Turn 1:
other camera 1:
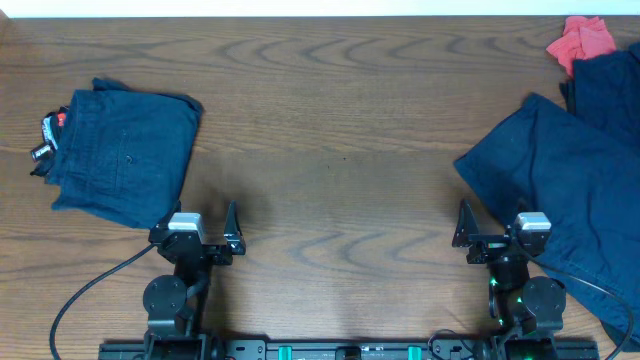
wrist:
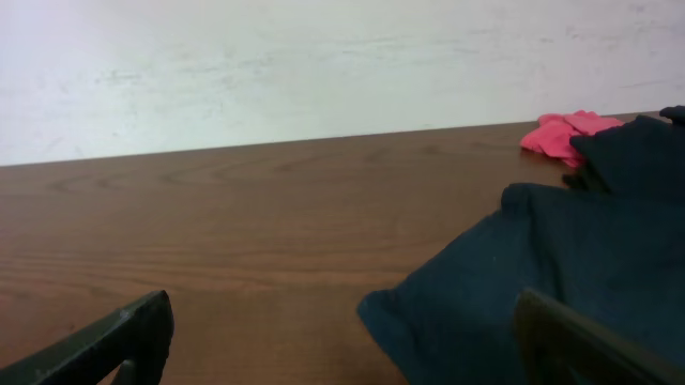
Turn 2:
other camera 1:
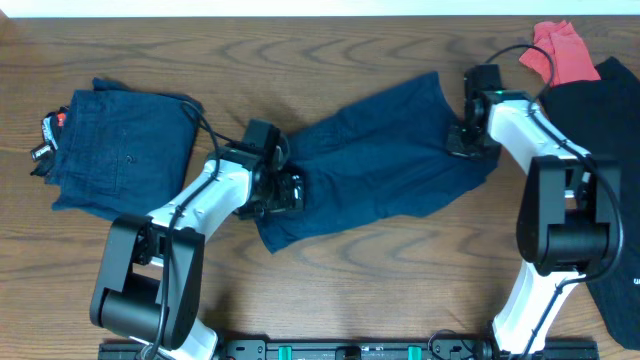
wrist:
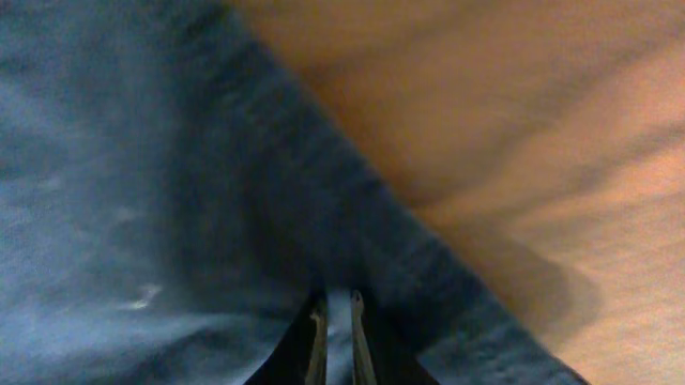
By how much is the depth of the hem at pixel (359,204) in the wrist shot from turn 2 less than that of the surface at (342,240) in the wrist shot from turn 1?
28.9 cm
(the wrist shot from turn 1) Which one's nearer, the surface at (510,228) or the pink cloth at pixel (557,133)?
the surface at (510,228)
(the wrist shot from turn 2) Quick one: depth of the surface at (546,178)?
8.8 cm
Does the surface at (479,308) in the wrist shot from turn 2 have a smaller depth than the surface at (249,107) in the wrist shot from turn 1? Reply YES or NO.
YES
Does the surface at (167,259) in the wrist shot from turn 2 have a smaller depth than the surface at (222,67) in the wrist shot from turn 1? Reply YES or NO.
YES
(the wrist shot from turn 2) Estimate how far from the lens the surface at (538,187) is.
8.9 cm
